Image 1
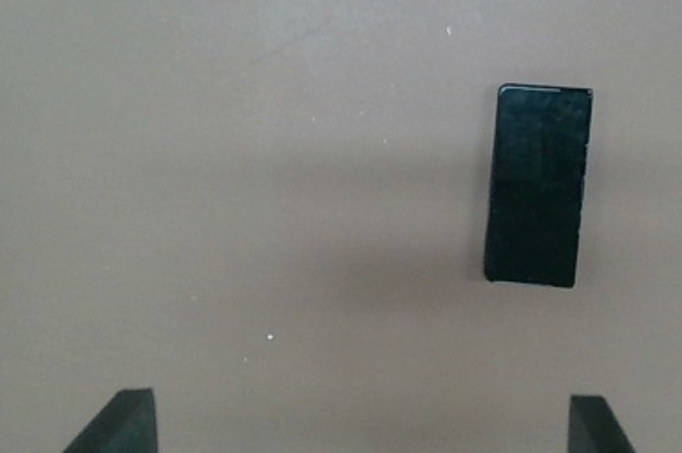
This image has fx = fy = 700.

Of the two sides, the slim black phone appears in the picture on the right.
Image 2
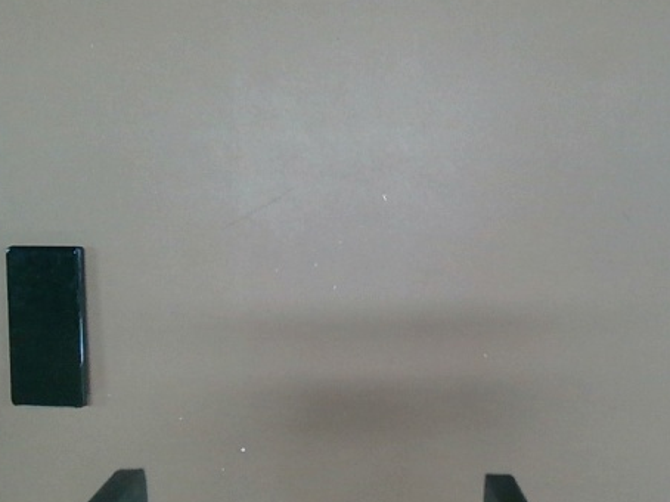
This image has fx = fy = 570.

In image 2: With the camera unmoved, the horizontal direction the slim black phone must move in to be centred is right.
